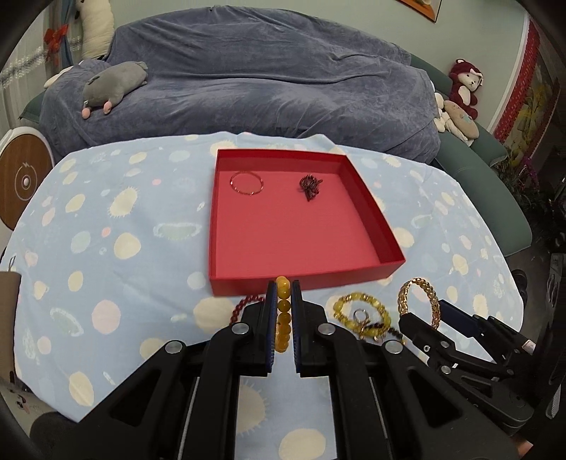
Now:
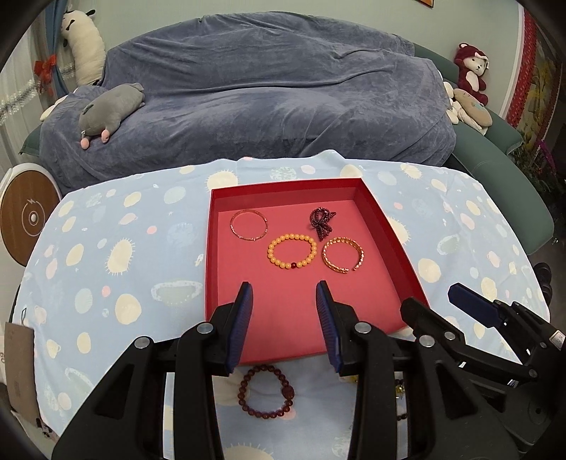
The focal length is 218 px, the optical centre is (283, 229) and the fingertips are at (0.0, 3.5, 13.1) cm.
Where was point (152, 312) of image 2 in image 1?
[152, 248]
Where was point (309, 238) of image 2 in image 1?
[298, 198]
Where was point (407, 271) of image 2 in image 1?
[387, 234]
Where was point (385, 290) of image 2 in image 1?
[364, 245]
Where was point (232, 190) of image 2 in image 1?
[236, 152]
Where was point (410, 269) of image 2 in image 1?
[390, 233]
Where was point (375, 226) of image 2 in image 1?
[357, 196]
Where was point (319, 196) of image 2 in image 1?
[309, 167]
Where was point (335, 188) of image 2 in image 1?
[323, 162]
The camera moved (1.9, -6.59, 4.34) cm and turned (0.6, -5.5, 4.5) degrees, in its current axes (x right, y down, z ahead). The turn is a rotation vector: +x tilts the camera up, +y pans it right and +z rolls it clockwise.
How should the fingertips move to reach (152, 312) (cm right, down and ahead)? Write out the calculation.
In image 1: (152, 248)
Lens distortion: too large to triangulate
Depth by eye ≈ 23.1 cm
Right of the camera ≈ -16.9 cm
Down from the camera ≈ 10.8 cm
From the fingertips = (right, down, depth) - fingertips = (-16.9, 10.8, 23.1) - (0.0, 3.5, 13.1) = (-16.9, 7.3, 10.0) cm
If I closed now, would that point be between the fingertips? no
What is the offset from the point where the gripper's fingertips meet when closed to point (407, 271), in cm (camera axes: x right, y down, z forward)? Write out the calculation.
In image 1: (387, 234)
Lens distortion: too large to triangulate
Depth by eye ≈ 23.8 cm
Right of the camera ≈ 15.6 cm
Down from the camera ≈ 5.2 cm
From the fingertips = (right, down, depth) - fingertips = (15.6, 5.2, 23.8) - (0.0, 3.5, 13.1) = (15.6, 1.7, 10.7) cm
If I closed now, would that point be between the fingertips? no
